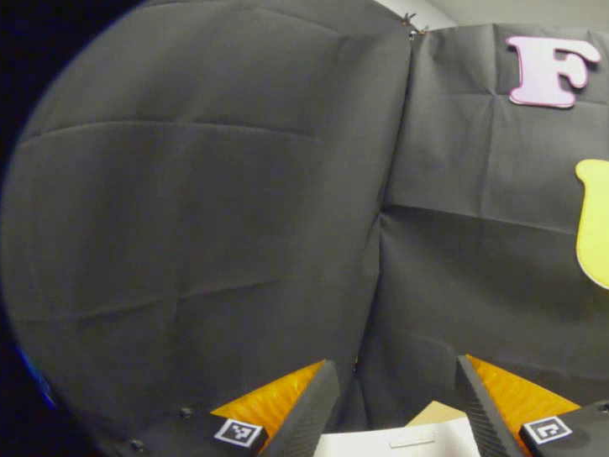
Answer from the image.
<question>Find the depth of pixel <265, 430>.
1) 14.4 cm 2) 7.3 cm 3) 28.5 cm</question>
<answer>2)</answer>
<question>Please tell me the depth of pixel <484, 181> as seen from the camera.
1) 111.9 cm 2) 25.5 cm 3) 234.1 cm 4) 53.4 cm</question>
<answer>4)</answer>
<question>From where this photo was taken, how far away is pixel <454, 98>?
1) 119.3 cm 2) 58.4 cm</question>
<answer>2)</answer>
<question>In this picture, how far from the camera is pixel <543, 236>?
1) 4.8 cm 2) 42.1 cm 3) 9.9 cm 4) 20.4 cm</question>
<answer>2)</answer>
